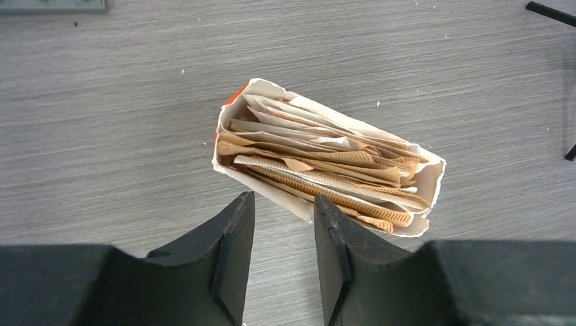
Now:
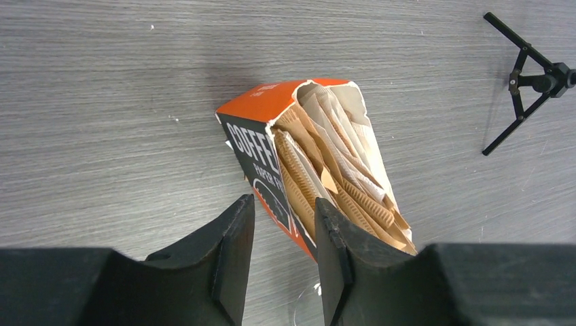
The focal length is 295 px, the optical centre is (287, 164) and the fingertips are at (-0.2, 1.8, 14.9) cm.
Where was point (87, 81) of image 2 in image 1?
[136, 118]
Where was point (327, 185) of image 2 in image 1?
[298, 168]
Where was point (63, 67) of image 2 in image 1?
[120, 110]
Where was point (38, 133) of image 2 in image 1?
[103, 160]
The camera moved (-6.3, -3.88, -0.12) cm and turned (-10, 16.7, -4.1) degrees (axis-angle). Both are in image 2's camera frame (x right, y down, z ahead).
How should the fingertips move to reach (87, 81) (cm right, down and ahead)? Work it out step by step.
Same point in image 1: (136, 118)
Lens distortion: small
Corrected for the turn = (136, 118) rotated by (10, -16.7, 4.1) degrees = (-2, 27)
Disparity in x = -2 − 87 = -89 px
Pixels from centre = -2 − 287 = -289 px
Depth = (focal length × move right − pixels from centre × move ahead) ÷ disparity = (295 × (-6.3) − (-289) × (-0.12)) ÷ (-89) = (-1858.5 − 34.68) ÷ (-89) = -1893.18 ÷ (-89) = 21.3 cm
Right of the camera ≈ -14.7 cm
Down from the camera ≈ -6.1 cm
Offset = (right, down, depth) − fingertips = (-14.7, -6.1, 21.3) − (-0.2, 1.8, 14.9) = (-14.5, -7.9, 6.4) cm
Between the fingers? no
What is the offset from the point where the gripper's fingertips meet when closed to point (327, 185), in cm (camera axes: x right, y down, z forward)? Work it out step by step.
Same point in image 1: (298, 168)
Lens distortion: small
Corrected for the turn = (298, 168) rotated by (10, -16.7, 4.1) degrees = (211, 113)
Disparity in x = 211 − 327 = -116 px
Pixels from centre = 211 − 287 = -76 px
Depth = (focal length × move right − pixels from centre × move ahead) ÷ disparity = (295 × (-6.3) − (-76) × (-0.12)) ÷ (-116) = (-1858.5 − 9.12) ÷ (-116) = -1867.62 ÷ (-116) = 16.1 cm
Right of the camera = (x − centre x) × depth ÷ focal length = (327 − 287) × 16.1 ÷ 295 = 2.2 cm
Down from the camera = (y − centre y) × depth ÷ focal length = (185 − 164) × 16.1 ÷ 295 = 1.1 cm
Offset = (right, down, depth) − fingertips = (2.2, 1.1, 16.1) − (-0.2, 1.8, 14.9) = (2.4, -0.7, 1.2) cm
Between the fingers? maybe
